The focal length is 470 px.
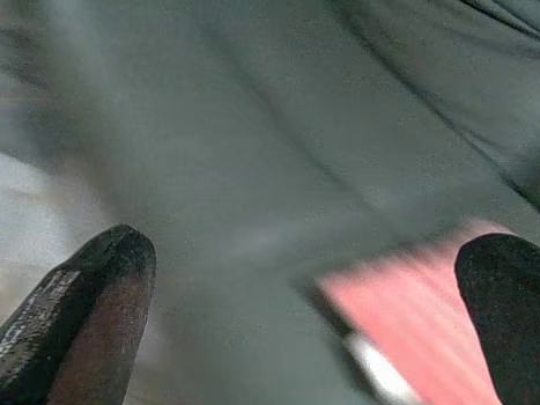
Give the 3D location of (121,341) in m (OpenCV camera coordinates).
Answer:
(-0.026, 0.025, 0.082)

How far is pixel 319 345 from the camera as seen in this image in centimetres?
37.4

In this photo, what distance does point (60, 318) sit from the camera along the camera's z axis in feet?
0.21

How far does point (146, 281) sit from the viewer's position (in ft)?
0.32

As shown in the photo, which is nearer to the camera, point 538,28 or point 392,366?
point 392,366

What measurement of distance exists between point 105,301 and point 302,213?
415mm

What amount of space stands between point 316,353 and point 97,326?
0.32 m

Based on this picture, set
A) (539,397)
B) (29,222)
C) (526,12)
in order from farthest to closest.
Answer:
(29,222) > (526,12) > (539,397)

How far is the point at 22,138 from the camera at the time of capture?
1.02 metres

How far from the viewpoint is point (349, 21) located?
83.7cm

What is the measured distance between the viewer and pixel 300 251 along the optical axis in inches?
17.41

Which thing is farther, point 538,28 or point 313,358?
point 538,28

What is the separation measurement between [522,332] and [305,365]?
1.005 ft

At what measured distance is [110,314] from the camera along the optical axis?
75 millimetres

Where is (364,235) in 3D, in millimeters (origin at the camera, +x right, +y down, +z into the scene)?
(100, 36, 495)

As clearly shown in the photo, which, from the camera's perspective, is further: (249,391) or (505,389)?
(249,391)

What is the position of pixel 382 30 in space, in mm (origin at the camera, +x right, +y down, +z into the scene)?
(191, -291, 807)

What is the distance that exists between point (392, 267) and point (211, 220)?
0.566ft

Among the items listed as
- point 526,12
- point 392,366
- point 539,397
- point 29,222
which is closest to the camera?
point 539,397

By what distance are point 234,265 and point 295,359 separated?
100 mm

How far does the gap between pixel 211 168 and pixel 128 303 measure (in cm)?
40.8

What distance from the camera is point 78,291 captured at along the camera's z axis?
6.9cm

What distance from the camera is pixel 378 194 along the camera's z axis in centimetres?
55.7
